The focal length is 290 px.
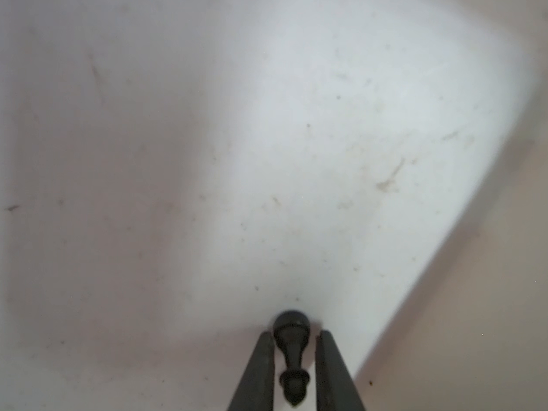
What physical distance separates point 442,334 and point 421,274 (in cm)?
1.6

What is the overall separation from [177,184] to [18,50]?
4.3cm

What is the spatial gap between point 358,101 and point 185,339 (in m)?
0.090

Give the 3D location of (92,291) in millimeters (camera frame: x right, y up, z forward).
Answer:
(-56, -25, 96)

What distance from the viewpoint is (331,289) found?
0.301 feet

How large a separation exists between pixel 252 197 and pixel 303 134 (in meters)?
0.021

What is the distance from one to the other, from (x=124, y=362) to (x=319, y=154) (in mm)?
98

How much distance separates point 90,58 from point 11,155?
0.110ft

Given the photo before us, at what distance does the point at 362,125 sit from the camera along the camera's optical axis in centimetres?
6.8

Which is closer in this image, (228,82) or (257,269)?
(228,82)

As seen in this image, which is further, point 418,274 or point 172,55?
point 418,274

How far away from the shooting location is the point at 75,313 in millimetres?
101

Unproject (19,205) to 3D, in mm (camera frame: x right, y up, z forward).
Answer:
(-69, 0, 84)

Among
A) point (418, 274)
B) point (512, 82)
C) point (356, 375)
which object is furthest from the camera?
point (356, 375)

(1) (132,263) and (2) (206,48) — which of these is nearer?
(2) (206,48)

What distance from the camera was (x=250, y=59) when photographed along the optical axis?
0.063 m

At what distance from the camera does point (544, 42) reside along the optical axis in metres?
0.058

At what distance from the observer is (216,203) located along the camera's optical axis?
80mm

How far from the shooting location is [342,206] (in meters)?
0.078

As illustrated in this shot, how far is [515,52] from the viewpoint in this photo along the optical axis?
58 mm

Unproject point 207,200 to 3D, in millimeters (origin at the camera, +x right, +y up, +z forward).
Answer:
(-18, 2, 80)

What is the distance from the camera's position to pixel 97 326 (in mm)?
103

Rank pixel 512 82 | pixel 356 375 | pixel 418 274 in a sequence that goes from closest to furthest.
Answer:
pixel 512 82 < pixel 418 274 < pixel 356 375
